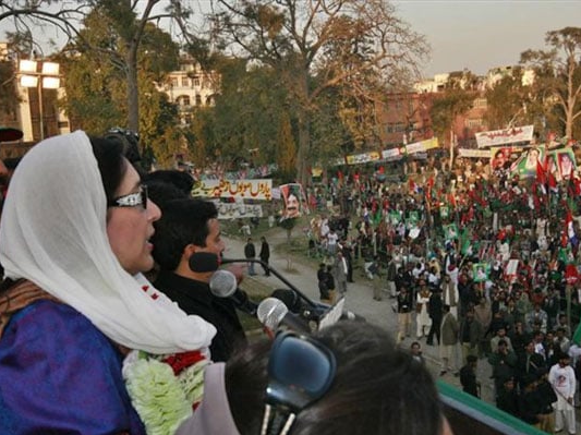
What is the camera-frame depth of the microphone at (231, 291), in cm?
174.3
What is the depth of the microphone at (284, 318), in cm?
150.8
